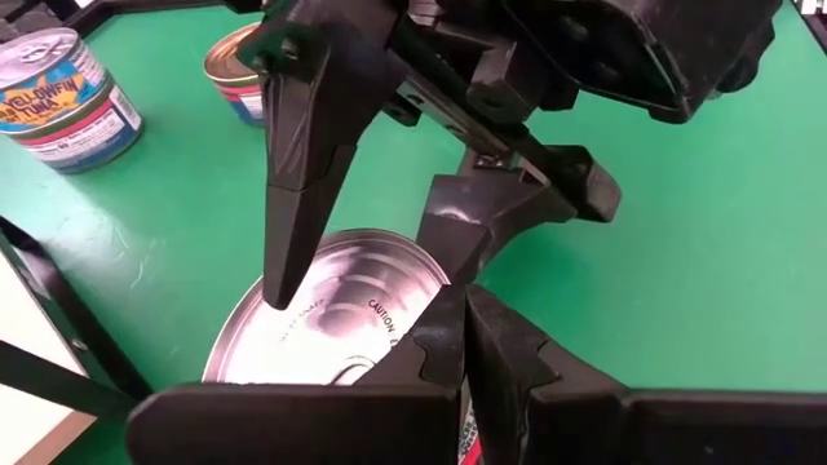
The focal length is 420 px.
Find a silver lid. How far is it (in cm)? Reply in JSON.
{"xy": [35, 51], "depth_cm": 29.7}
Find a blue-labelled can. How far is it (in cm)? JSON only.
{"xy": [53, 75], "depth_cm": 28.3}
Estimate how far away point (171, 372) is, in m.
0.208
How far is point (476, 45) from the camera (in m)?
0.122
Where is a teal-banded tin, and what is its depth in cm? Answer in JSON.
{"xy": [82, 141], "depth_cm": 30.8}
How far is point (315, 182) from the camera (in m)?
0.113
